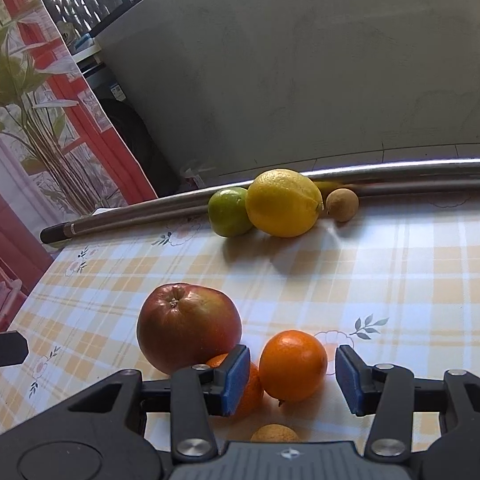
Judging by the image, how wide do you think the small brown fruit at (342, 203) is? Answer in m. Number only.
0.026

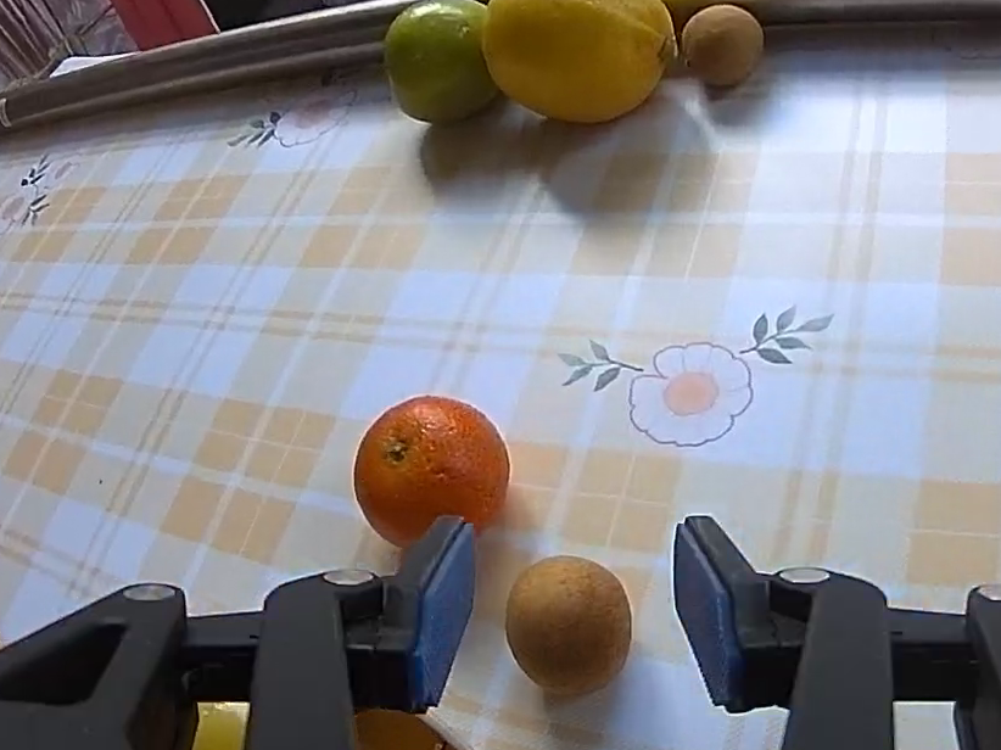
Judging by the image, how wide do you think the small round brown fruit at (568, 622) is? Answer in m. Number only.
0.026

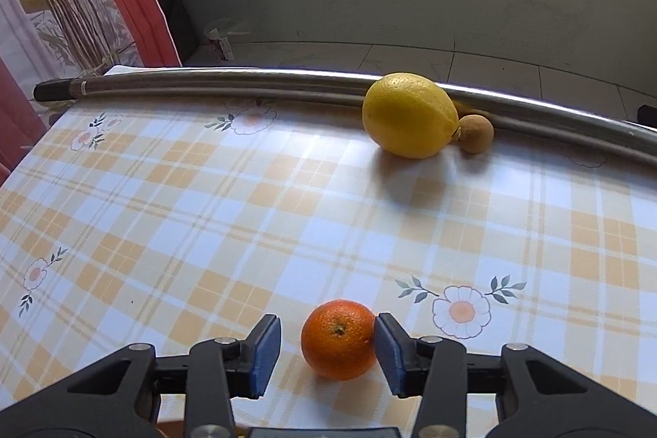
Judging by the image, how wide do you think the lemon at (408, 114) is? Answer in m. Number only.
0.060

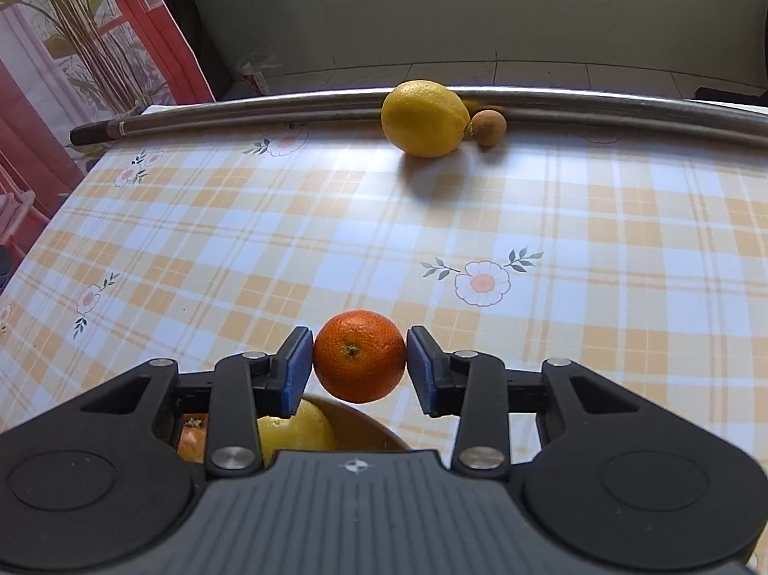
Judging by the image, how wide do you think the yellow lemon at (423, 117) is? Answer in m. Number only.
0.061

